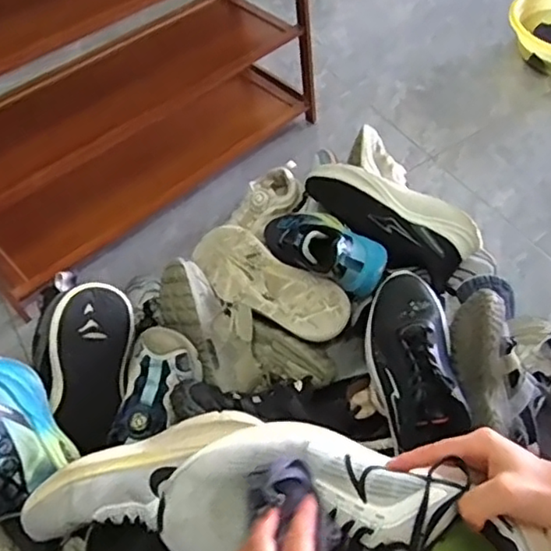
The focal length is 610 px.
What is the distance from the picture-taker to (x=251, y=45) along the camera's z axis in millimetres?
1165

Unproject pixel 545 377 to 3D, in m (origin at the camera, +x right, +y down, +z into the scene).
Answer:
(0.377, 0.143, 0.814)

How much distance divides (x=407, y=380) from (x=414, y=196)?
0.275 meters

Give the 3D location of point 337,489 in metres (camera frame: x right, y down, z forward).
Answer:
(0.048, 0.158, 0.466)

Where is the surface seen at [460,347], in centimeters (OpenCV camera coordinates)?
(25.2, 9.8, 80.7)

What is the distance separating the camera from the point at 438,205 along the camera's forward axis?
0.848m

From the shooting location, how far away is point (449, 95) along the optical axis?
4.135 feet

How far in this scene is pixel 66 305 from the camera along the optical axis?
0.802m

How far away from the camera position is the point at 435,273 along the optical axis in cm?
85.9

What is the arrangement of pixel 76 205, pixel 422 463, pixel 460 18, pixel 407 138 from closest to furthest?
pixel 422 463 → pixel 76 205 → pixel 407 138 → pixel 460 18

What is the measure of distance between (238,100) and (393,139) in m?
0.323

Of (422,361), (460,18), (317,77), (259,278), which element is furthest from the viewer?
(460,18)

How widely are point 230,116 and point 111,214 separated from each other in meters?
0.295

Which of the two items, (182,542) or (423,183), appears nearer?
(182,542)

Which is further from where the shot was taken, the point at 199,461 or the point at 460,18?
the point at 460,18

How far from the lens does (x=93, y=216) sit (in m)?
1.098

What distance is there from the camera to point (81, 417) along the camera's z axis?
2.663 feet

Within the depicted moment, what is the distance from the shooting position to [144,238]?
3.708 ft

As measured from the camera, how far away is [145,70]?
112.9cm

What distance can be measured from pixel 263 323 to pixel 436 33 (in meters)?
1.042

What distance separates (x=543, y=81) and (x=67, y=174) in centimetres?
101.4

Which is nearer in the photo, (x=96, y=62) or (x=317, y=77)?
(x=96, y=62)

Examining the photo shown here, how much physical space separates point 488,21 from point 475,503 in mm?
1345
